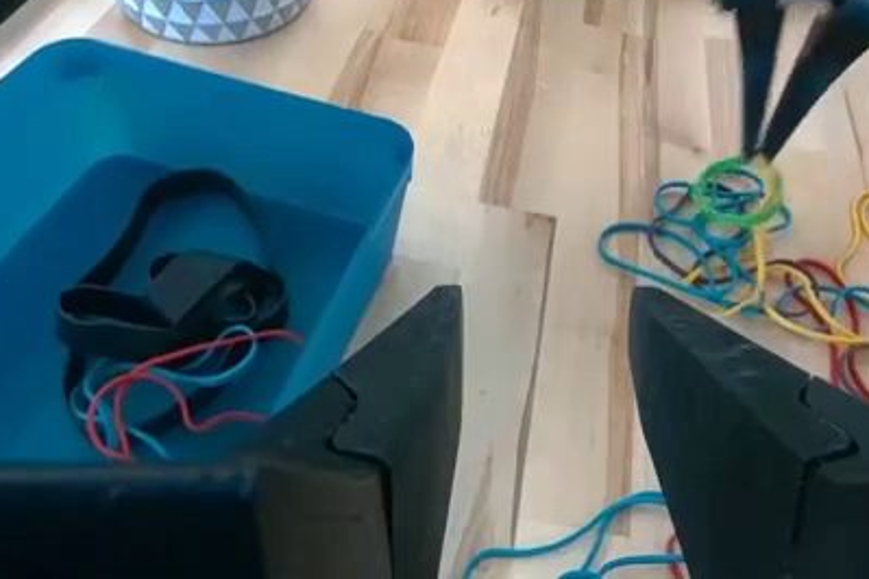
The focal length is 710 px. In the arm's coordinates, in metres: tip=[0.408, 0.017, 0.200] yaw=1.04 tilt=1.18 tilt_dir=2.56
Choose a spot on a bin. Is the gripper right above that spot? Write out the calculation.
Bin: pixel (46, 342)
Spot straight below the gripper: below the picture
Offset right in the picture ≈ -0.177 m
Offset up in the picture ≈ 0.110 m
Picture right, in the arm's axes = (cos(yaw), sin(yaw)) = (cos(1.04), sin(1.04)) = (0.506, 0.862)
Picture up, in the arm's axes = (-sin(yaw), cos(yaw)) = (-0.862, 0.506)
Move = offset right * picture right + offset up * picture up = -0.177 * (0.506, 0.862) + 0.110 * (-0.862, 0.506) = (-0.184, -0.097) m
New position = tip + move = (0.408, 0.017) + (-0.184, -0.097) = (0.224, -0.080) m
Distance to move = sqrt((-0.184)^2 + (-0.097)^2) = 0.208 m
Lined up (within 0.02 m)? 0.208 >= 0.02, so no
